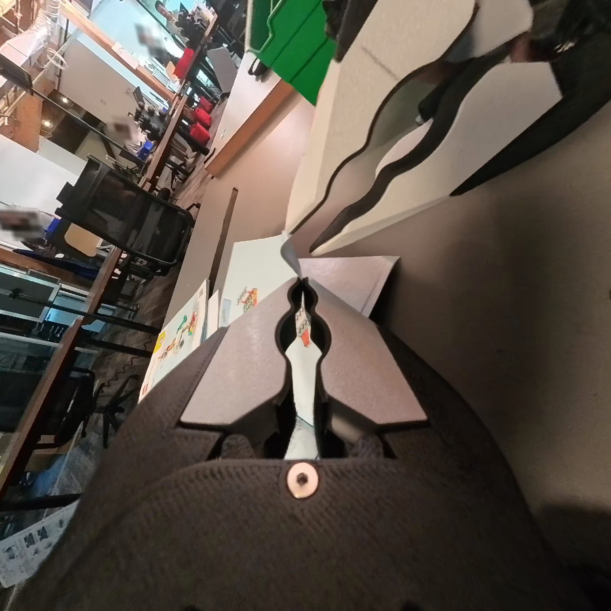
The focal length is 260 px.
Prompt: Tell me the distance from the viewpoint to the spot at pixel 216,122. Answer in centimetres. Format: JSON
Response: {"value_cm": 494.5}

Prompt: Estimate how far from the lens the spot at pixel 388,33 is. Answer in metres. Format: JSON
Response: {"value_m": 0.077}

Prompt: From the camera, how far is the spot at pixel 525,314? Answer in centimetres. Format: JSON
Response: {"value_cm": 11.1}

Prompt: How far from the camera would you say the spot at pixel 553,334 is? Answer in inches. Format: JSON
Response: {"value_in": 4.0}

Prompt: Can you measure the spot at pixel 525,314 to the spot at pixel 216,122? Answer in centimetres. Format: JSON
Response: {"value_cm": 626.3}

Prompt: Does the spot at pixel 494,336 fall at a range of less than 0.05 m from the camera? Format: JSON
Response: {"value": false}

